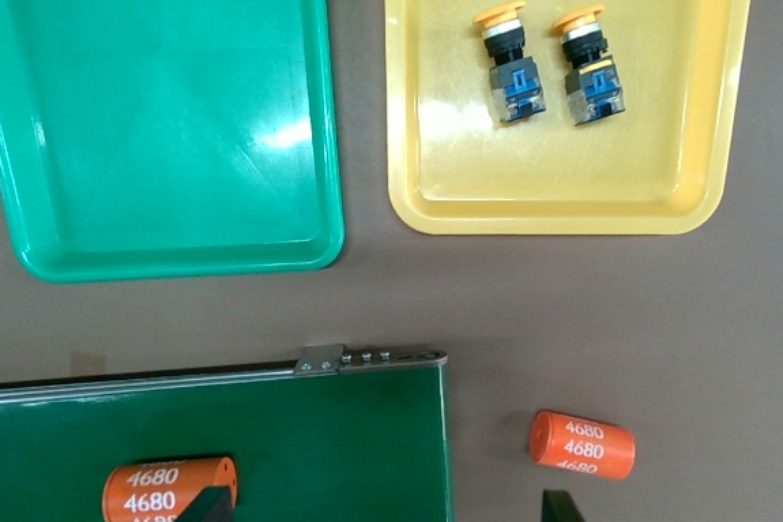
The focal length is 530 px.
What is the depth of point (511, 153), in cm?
42.6
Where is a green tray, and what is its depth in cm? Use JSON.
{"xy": [161, 121], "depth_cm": 40.6}
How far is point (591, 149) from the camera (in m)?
0.428
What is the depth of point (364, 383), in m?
0.394
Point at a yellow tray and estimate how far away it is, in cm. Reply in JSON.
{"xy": [643, 172], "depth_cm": 43.5}
